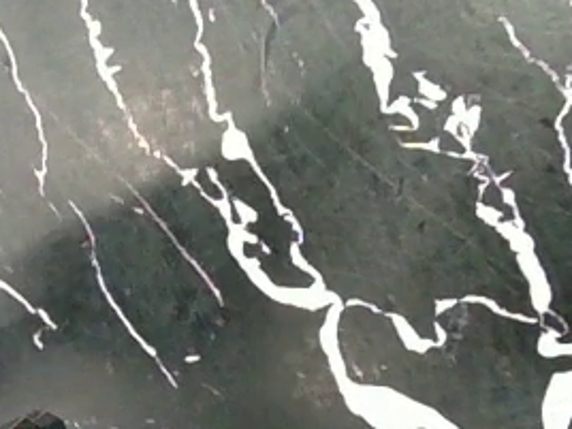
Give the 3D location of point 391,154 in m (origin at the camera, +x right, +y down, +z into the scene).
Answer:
(0.022, -0.012, 0.196)

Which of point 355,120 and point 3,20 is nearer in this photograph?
point 355,120

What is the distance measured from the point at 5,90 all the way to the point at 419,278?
11.4cm

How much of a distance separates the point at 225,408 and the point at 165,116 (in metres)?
0.07

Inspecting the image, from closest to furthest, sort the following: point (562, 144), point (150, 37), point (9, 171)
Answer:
point (562, 144) < point (150, 37) < point (9, 171)

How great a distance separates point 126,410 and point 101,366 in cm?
1.4

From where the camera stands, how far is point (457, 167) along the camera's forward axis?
0.19 meters

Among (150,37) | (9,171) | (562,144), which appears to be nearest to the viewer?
(562,144)

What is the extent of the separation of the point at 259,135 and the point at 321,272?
3.3 centimetres

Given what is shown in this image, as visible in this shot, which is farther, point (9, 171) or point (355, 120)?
point (9, 171)

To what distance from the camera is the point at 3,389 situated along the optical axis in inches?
10.62

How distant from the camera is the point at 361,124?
7.77 inches

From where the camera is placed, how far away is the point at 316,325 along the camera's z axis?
21.5 centimetres

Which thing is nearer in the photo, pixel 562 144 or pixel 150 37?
pixel 562 144

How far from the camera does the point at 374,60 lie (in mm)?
192

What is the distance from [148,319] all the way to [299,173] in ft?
0.20

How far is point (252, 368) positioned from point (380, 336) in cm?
3.7

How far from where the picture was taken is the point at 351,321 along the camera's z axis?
211 millimetres

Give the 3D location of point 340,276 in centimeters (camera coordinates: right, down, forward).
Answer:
(1.3, 1.4, 20.9)

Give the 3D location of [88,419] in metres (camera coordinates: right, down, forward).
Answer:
(-0.055, 0.057, 0.258)

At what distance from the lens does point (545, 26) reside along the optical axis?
0.17m

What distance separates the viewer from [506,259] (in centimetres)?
19.0

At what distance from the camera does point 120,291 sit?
239 millimetres
